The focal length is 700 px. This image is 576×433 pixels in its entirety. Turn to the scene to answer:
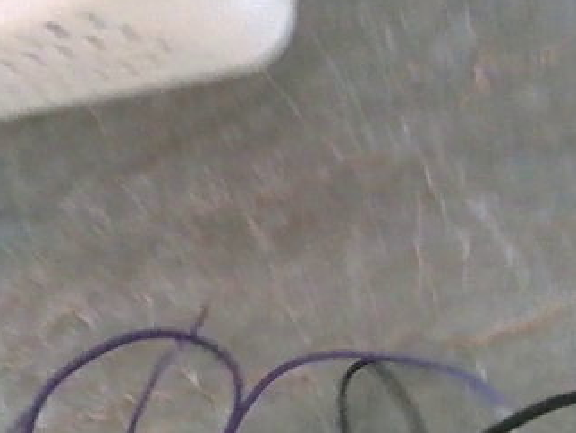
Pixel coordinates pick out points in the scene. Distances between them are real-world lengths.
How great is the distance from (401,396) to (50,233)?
140 mm

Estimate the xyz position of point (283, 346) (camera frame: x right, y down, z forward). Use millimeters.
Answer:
(-2, 37, 200)

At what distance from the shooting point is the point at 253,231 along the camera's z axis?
214mm

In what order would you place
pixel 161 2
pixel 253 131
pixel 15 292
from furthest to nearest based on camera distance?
pixel 15 292 > pixel 253 131 > pixel 161 2

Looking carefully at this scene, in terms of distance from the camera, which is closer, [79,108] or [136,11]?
[136,11]

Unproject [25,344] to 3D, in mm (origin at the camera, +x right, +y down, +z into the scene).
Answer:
(-94, 46, 242)

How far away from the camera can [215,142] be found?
22.9cm

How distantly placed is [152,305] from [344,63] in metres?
0.096

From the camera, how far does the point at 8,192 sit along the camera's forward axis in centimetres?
26.6

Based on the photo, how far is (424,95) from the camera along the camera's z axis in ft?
0.662

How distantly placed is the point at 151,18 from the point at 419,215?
8.8 centimetres

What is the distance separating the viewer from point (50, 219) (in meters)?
0.252

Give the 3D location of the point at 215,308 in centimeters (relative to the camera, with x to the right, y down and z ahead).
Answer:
(-2.2, 2.8, 21.3)

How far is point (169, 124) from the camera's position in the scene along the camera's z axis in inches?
9.41

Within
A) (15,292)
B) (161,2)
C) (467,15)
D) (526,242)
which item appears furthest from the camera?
(15,292)

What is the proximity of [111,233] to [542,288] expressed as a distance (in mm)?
137

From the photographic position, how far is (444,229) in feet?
0.623

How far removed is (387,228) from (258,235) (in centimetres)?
4.0

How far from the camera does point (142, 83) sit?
0.232m

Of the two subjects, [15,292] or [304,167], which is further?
[15,292]

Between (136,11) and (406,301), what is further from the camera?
(406,301)

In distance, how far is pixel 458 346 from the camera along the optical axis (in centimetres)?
18.1
